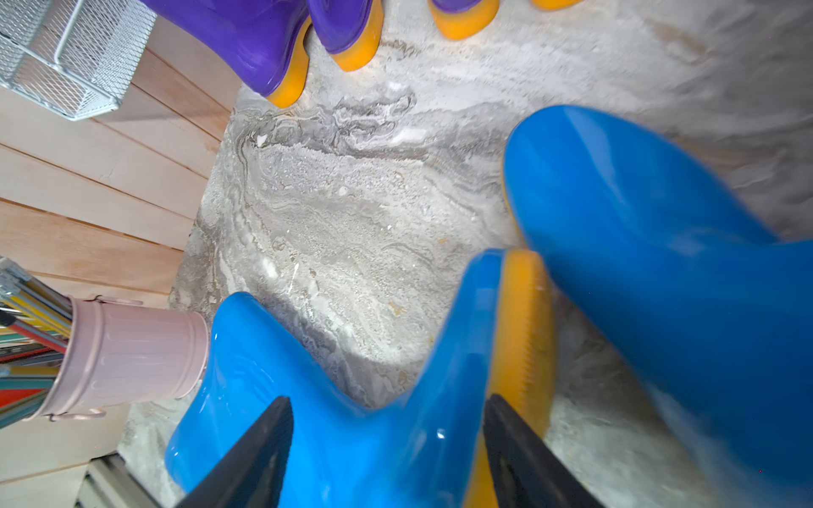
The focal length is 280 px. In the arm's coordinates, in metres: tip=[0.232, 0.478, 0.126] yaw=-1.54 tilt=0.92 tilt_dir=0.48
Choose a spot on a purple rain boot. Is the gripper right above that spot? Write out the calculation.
Purple rain boot: at (348, 22)
Where the gripper would land: (475, 387)
Error right in the picture ≈ -0.085 m
Error up in the picture ≈ 0.315 m
Picture right, in the arm's axes = (cos(yaw), sin(yaw)) = (cos(-1.54), sin(-1.54)) = (0.031, -1.000)
Picture up, in the arm's axes = (-sin(yaw), cos(yaw)) = (1.000, 0.031)
Move = error right × picture right + error up × picture up = -0.085 × (0.031, -1.000) + 0.315 × (1.000, 0.031) = (0.312, 0.095) m
New position = tip + move = (0.232, 0.478) + (0.312, 0.095) = (0.544, 0.573) m
Distance to move = √(0.312² + 0.095²) = 0.326 m
Lined up (within 0.02 m)? 0.326 ≥ 0.02, so no
